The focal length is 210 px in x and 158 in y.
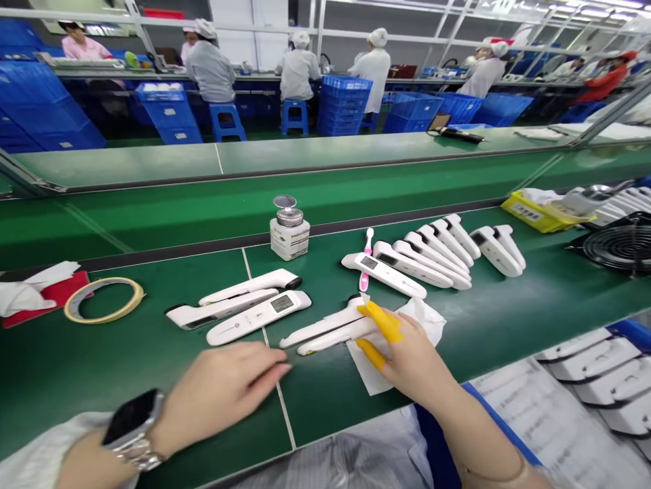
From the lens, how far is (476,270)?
447 mm

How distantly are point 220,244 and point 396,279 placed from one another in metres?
0.34

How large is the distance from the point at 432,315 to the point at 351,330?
134mm

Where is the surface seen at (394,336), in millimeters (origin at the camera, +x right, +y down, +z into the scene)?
(74, 133, 239)

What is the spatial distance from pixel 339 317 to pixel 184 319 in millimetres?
209

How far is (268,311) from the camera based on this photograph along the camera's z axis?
0.28m

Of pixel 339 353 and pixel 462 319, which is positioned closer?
pixel 339 353

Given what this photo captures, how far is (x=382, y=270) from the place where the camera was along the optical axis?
1.208ft

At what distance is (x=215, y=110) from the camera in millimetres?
2022

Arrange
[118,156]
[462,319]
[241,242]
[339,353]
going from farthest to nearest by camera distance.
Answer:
[118,156]
[241,242]
[462,319]
[339,353]

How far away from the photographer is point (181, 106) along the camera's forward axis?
1.91m

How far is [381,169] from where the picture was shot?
2.195ft

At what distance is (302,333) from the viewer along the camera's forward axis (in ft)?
0.89

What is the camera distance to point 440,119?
3.06 metres

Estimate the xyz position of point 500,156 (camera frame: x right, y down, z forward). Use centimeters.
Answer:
(67.8, -45.6, 91.1)

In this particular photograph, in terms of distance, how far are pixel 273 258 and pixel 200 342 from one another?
0.20 m

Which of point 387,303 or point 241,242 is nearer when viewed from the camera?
point 387,303

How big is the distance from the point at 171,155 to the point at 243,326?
2.568 feet

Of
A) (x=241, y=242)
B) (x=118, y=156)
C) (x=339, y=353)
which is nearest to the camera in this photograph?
(x=339, y=353)

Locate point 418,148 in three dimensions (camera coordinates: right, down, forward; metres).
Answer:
(0.386, -0.538, 0.949)

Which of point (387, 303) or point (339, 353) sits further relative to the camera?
point (387, 303)

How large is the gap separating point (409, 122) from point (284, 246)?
12.007 ft

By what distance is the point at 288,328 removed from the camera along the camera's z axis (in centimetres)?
30.1
